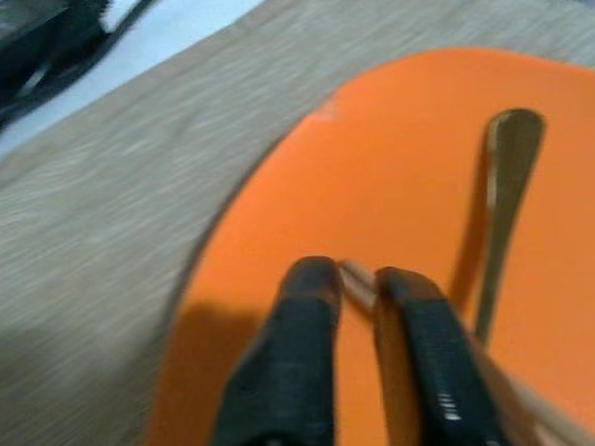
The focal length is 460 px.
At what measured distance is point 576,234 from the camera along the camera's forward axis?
0.14 metres

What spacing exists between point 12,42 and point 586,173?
29.9 centimetres

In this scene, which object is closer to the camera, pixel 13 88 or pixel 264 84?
pixel 264 84

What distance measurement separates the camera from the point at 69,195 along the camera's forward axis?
215 mm

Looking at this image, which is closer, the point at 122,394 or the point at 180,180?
the point at 122,394

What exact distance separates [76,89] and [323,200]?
7.61 inches

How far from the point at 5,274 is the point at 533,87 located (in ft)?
0.75

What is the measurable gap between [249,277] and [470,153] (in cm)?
9.4

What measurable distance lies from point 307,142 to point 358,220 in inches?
1.71

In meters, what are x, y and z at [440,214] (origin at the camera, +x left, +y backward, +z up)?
(-0.050, -0.157, 0.003)

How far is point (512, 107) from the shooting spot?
0.575ft

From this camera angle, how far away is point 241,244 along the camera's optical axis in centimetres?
16.6

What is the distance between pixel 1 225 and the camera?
20.9cm

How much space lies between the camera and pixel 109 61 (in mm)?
288

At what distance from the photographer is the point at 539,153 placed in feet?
0.53

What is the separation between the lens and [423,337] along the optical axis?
6.8cm

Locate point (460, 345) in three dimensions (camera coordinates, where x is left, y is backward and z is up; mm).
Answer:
(-25, -67, -19)

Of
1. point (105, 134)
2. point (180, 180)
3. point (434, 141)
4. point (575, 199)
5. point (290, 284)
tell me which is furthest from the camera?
point (105, 134)

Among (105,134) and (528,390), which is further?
(105,134)

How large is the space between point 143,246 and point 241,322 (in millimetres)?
62

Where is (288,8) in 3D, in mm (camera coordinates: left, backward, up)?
(5, -266, 124)

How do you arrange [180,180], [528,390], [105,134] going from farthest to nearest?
1. [105,134]
2. [180,180]
3. [528,390]

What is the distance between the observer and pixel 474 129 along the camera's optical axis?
17.4 centimetres
